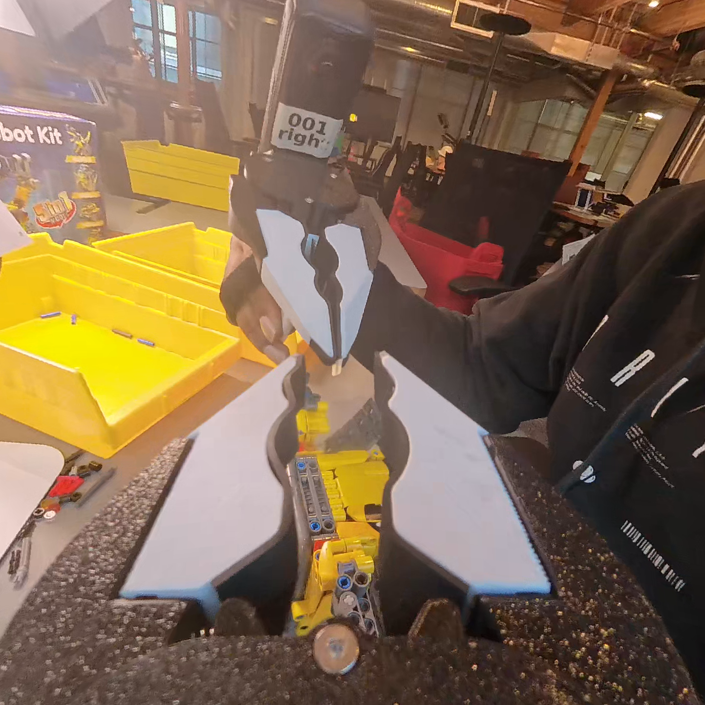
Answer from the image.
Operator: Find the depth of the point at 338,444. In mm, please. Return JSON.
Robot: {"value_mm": 296}
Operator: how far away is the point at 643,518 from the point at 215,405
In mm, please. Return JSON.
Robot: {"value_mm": 405}
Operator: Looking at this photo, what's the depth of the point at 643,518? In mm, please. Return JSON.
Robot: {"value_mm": 260}
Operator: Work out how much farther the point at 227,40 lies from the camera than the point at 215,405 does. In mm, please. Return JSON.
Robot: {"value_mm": 4593}
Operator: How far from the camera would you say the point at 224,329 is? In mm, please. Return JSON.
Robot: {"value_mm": 486}
